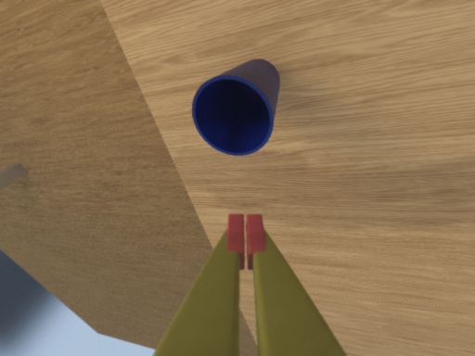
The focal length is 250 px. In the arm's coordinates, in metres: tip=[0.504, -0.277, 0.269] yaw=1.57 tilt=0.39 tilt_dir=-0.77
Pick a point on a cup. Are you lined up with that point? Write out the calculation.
Cup: pixel (237, 108)
Where the gripper would land: (293, 90)
Gap right in the image ≈ -0.055 m
Gap up in the image ≈ -0.016 m
Image right, in the arm's axes = (cos(yaw), sin(yaw)) = (cos(1.57), sin(1.57)) = (0.001, 1.000)
Image up, in the arm's axes = (-sin(yaw), cos(yaw)) = (-1.000, 0.001)
Move = gap right × image right + gap up × image up = -0.055 × (0.001, 1.000) + (-0.016) × (-1.000, 0.001) = (0.016, -0.055) m
Target = tip + move = (0.504, -0.277) + (0.016, -0.055) = (0.520, -0.332) m
Distance to move = √(0.016² + (-0.055)²) = 0.057 m
Lined up (within 0.02 m)? 0.057 ≥ 0.02, so no
